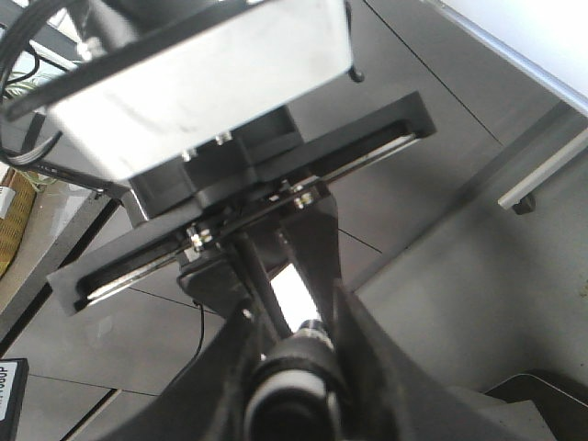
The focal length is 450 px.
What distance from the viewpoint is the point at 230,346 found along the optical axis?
0.088 meters

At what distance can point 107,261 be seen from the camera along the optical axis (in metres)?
0.166

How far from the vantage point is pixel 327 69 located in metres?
0.107

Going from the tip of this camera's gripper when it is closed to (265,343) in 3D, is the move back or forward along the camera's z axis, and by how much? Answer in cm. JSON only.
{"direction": "back", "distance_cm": 2.7}

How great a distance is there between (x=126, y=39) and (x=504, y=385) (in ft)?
3.341

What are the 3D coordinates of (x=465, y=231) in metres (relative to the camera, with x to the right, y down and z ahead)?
(0.456, 0.058, 1.189)

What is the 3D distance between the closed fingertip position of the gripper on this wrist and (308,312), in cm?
1.6

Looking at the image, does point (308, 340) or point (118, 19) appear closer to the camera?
point (308, 340)

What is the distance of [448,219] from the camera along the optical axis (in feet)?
3.997

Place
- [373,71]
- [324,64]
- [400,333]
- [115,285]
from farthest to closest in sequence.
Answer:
[400,333]
[373,71]
[115,285]
[324,64]

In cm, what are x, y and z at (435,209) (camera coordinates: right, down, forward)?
(37.8, 0.0, 119.2)

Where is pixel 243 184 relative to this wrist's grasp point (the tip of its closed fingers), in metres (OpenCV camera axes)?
(-0.019, -0.040, 0.033)

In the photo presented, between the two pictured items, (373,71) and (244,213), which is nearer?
(244,213)

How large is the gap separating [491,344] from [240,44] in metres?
1.097

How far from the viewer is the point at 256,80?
10.2 cm

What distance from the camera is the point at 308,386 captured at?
74mm

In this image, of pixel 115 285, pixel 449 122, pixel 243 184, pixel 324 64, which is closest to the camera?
pixel 324 64

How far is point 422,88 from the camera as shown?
910 mm

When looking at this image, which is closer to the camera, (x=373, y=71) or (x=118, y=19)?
(x=118, y=19)

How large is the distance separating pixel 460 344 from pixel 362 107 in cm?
61.3

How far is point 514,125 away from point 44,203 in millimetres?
1137

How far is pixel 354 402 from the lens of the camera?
2.84 inches

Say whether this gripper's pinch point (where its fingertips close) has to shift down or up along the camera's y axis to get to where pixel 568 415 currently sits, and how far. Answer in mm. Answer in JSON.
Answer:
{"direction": "down", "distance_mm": 339}

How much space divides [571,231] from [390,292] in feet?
1.546

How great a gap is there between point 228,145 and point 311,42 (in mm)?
54

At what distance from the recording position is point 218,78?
100 millimetres

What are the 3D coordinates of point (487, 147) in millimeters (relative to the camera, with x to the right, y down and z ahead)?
(460, -146, 1067)
